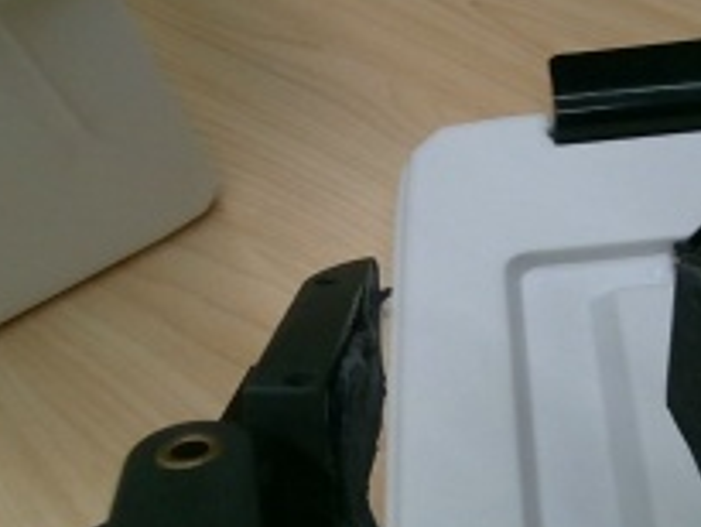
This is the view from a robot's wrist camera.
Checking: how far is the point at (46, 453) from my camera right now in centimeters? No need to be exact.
26 cm
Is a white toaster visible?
no
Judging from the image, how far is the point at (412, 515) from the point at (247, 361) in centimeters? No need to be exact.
9 cm
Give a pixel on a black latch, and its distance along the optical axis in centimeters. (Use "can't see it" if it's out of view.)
(647, 90), 23 cm
